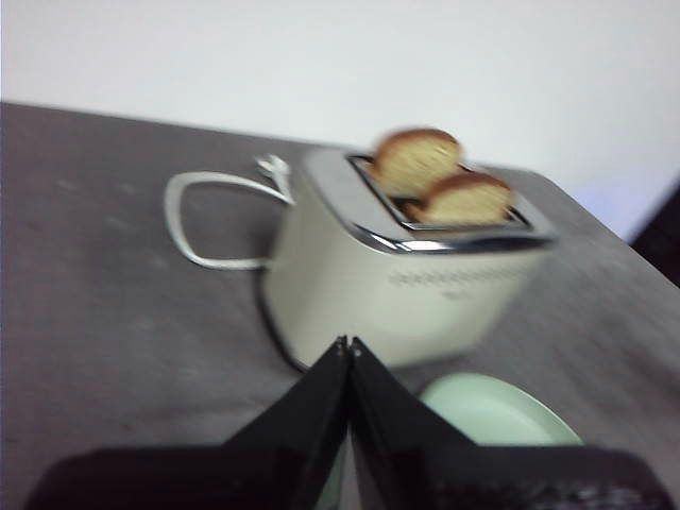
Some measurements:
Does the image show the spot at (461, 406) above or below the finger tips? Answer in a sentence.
In the image, the spot at (461, 406) is below the finger tips.
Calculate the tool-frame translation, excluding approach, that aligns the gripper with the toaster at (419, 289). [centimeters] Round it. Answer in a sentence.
Aligning the claw with the toaster at (419, 289) in the gripper's own frame takes 6 centimeters right and 10 centimeters down.
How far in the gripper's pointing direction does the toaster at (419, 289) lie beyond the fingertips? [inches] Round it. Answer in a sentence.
In the pointing direction, the distance still to close between the jaws and the toaster at (419, 289) is 10 inches.
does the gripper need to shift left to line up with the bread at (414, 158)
No
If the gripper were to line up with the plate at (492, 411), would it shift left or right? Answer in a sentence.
From the hand's current position, the plate at (492, 411) is to the right.
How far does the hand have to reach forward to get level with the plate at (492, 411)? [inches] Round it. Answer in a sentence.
The gripper's remaining advance to be level with the plate at (492, 411) is 12 inches.
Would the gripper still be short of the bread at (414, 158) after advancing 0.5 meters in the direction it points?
No
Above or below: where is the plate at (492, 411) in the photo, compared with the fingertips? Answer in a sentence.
In the photo, the plate at (492, 411) is below the fingertips.
